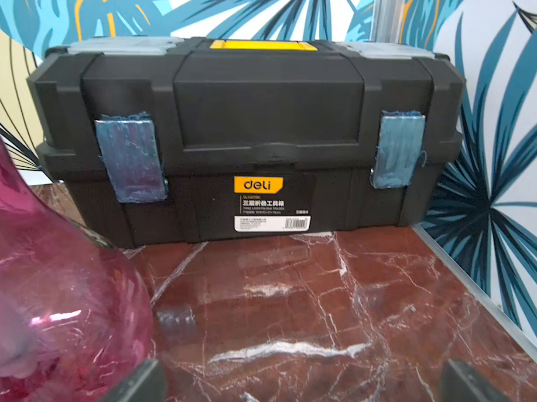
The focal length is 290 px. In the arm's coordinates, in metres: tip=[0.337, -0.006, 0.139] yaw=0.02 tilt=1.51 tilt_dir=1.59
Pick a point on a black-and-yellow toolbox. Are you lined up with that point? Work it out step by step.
Black-and-yellow toolbox: pixel (265, 130)
Going straight down, the gripper lands: below the image
Error right in the image ≈ -0.037 m
Error up in the image ≈ 0.215 m
Image right, in the arm's axes = (cos(yaw), sin(yaw)) = (cos(0.02), sin(0.02)) = (1.000, 0.020)
Image up, in the arm's axes = (-sin(yaw), cos(yaw)) = (-0.020, 1.000)
Move = error right × image right + error up × image up = -0.037 × (1.000, 0.020) + 0.215 × (-0.020, 1.000) = (-0.041, 0.214) m
Goal = tip + move = (0.337, -0.006) + (-0.041, 0.214) = (0.296, 0.208) m
Length of the move = √((-0.041)² + 0.214²) = 0.218 m
Lined up (within 0.02 m)? 0.218 ≥ 0.02, so no
